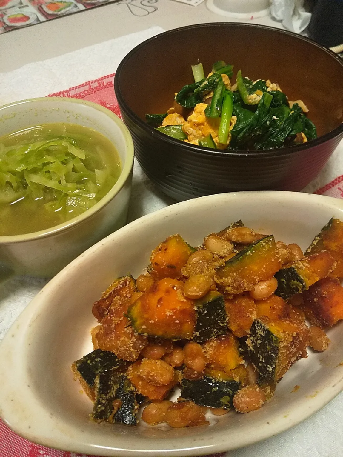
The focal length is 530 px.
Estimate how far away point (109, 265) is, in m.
0.26
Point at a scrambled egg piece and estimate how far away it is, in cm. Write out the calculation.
Position in the image: (204, 126)
Opposite edges: (184, 122), (230, 134)
Span in the image = √((230 - 184)² + (134 - 122)²) = 48 px
Actual span ≈ 2.8 cm
Distance from the camera = focal length · actual span / span in the image = 530 · 2.8 / 48 = 30.9 cm
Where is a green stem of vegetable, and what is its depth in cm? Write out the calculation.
Position in the image: (225, 117)
Opposite edges: (223, 143), (229, 91)
Span in the image = √((229 - 223)² + (143 - 91)²) = 52 px
Actual span ≈ 3.1 cm
Distance from the camera = focal length · actual span / span in the image = 530 · 3.1 / 52 = 31.6 cm
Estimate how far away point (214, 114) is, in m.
0.30
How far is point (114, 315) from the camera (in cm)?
24.1
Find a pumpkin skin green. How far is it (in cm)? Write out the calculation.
Position in the image: (210, 391)
Opposite edges: (181, 389), (234, 393)
Span in the image = √((234 - 181)² + (393 - 389)²) = 53 px
Actual span ≈ 2.4 cm
Distance from the camera = focal length · actual span / span in the image = 530 · 2.4 / 53 = 24.0 cm
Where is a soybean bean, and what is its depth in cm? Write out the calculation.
Position in the image: (264, 289)
Opposite edges: (251, 296), (277, 281)
Span in the image = √((277 - 251)² + (296 - 281)²) = 30 px
Actual span ≈ 1.4 cm
Distance from the camera = focal length · actual span / span in the image = 530 · 1.4 / 30 = 24.7 cm
